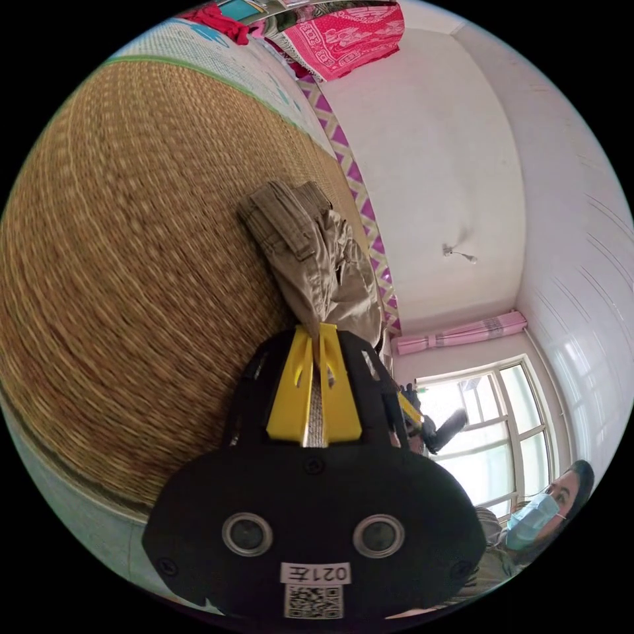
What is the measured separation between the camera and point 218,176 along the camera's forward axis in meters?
0.189

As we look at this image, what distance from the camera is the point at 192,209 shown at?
152 millimetres

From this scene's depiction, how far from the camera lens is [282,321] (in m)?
0.279

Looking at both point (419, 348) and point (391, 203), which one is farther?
point (419, 348)

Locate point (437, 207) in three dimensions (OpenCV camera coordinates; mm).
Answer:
(1489, -1459, 1814)

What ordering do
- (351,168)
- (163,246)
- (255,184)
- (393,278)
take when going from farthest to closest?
(393,278) > (351,168) > (255,184) > (163,246)

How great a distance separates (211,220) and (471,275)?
11.056 feet

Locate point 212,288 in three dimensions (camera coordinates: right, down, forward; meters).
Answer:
(-0.110, -0.036, 0.171)

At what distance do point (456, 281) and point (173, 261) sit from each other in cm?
332.0

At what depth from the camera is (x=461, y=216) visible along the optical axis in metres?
1.776

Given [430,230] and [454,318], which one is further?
[454,318]

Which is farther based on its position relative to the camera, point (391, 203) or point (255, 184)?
point (391, 203)

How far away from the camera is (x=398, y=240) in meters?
2.251

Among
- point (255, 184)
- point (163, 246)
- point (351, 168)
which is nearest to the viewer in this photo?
point (163, 246)

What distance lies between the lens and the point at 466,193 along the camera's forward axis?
5.075 ft

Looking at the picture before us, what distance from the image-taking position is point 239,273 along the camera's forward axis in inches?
8.29

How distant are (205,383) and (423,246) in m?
2.824

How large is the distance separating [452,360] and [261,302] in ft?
11.358

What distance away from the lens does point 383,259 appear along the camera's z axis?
2462mm

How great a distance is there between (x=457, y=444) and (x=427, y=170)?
12.030ft

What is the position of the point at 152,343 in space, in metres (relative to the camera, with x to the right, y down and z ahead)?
(-0.127, 0.015, 0.107)

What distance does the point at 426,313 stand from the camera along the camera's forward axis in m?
3.003
